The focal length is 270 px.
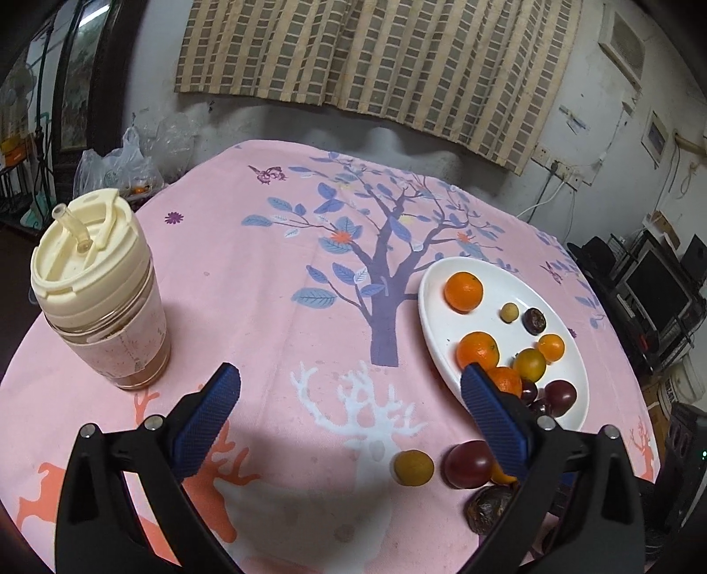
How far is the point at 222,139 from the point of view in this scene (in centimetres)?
93.0

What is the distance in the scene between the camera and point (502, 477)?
145 mm

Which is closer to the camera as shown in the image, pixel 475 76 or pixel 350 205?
pixel 350 205

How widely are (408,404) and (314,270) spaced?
16.4 centimetres

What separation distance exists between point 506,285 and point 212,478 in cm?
39.3

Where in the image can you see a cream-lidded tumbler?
(100,287)

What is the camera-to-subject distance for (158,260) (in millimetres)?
230

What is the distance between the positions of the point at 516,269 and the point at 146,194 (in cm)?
113.3

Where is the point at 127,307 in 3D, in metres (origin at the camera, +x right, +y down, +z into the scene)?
(-0.115, 0.009, 0.105)

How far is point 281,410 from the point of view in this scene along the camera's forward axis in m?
0.173

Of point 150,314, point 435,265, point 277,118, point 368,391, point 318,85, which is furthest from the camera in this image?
point 277,118

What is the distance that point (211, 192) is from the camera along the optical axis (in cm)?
33.7

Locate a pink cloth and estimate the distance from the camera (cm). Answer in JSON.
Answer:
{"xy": [287, 247], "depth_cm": 29.9}

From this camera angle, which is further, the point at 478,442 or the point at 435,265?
the point at 435,265

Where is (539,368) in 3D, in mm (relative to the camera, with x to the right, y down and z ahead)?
(190, 77, 216)

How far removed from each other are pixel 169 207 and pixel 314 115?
2.668 feet

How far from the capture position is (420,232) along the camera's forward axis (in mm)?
406

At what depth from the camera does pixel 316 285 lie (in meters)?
0.272

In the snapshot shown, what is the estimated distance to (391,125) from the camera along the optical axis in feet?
2.895
